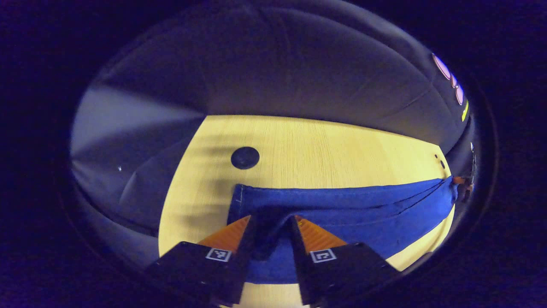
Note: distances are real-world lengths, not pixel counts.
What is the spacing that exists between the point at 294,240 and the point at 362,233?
112 millimetres

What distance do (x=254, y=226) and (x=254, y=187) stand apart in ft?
0.258

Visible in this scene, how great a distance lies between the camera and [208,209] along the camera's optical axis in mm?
169

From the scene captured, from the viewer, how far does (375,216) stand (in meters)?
0.146

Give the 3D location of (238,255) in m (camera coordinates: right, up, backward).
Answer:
(-0.022, -0.069, -0.062)

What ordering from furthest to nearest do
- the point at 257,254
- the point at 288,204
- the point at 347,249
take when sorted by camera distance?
1. the point at 288,204
2. the point at 257,254
3. the point at 347,249

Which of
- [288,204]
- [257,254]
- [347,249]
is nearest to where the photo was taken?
[347,249]

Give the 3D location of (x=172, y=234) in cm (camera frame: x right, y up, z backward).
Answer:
(-16.3, -14.1, -13.9)

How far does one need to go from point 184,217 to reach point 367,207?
0.919 feet

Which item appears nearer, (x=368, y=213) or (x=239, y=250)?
(x=239, y=250)

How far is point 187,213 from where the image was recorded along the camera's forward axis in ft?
0.535

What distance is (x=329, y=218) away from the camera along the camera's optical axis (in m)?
0.145

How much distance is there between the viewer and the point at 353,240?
12.2cm

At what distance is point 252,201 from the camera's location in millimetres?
173

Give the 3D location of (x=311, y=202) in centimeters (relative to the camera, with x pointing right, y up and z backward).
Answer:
(5.2, -6.8, -17.0)

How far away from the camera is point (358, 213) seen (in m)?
0.153

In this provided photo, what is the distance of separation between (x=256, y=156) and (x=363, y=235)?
21.0cm

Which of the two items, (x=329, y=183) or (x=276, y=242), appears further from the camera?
(x=329, y=183)

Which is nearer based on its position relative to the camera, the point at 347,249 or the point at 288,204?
the point at 347,249

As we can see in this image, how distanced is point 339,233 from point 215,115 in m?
0.337

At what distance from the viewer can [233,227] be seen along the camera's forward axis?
0.330 feet

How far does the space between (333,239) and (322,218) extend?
0.071 metres

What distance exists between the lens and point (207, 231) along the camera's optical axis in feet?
0.493
